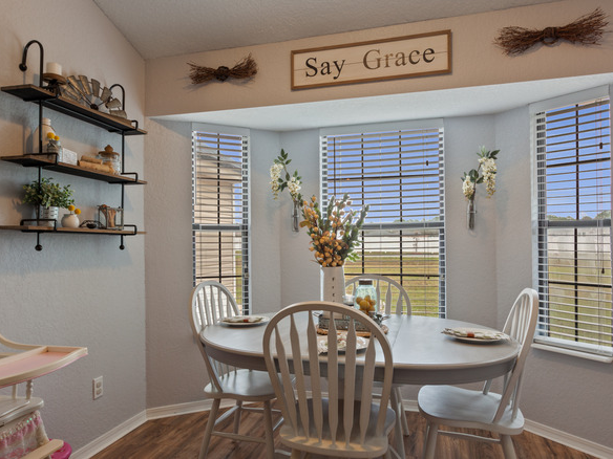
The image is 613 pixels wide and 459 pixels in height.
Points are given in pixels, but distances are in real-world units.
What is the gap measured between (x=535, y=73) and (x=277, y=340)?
2.03 m

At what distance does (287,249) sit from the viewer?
3537mm

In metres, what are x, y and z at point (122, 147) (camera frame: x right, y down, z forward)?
(-1.18, -0.53, 2.79)

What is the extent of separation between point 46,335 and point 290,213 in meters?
1.88

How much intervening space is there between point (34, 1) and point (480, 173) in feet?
9.36

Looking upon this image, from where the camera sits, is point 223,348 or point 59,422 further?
point 59,422

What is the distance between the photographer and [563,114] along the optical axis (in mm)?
2721

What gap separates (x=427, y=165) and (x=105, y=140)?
2240mm

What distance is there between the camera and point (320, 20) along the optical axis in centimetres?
271

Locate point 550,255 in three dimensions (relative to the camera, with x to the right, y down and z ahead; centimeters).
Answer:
(157, 17, 281)

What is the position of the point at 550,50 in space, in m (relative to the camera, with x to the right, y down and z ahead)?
(1.34, -0.98, 2.39)

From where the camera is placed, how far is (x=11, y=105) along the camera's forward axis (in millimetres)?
2039

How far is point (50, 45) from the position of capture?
2285 millimetres

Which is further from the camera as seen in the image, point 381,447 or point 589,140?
point 589,140

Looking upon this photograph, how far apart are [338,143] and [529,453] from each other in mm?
2436

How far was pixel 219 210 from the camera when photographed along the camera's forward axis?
11.0 ft

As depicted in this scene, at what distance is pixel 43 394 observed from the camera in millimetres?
2191

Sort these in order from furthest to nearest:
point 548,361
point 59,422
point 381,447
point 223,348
point 548,361
point 59,422
point 223,348
point 381,447

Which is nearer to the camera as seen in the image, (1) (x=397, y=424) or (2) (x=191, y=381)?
(1) (x=397, y=424)

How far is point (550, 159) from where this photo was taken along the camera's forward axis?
2.78 m

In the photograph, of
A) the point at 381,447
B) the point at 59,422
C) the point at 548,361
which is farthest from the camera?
the point at 548,361

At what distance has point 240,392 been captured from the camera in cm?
219

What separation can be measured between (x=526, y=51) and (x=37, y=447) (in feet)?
9.70
